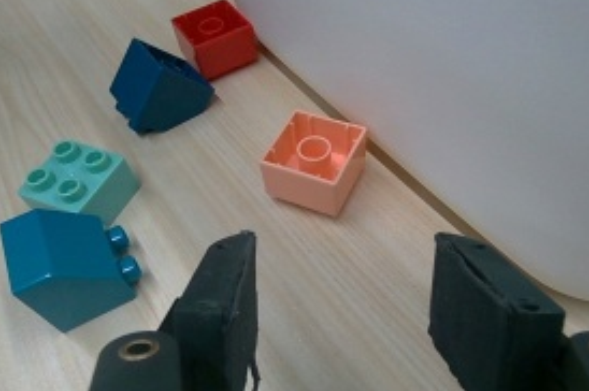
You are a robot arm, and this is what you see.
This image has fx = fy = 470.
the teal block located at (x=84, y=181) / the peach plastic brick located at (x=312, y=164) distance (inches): 3.6
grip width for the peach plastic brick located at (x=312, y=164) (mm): 35
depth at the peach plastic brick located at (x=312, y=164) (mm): 176
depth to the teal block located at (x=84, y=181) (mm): 184
